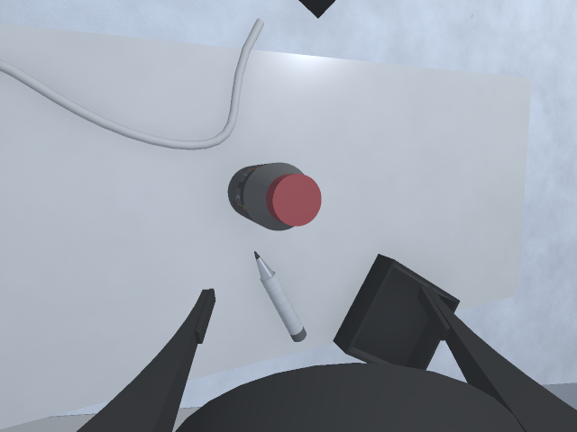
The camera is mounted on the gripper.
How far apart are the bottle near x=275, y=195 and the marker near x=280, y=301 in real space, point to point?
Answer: 131 mm.
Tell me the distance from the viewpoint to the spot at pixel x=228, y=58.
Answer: 246 mm.
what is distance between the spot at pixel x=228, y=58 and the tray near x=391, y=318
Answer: 294 mm.
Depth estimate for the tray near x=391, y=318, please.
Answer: 334 mm.
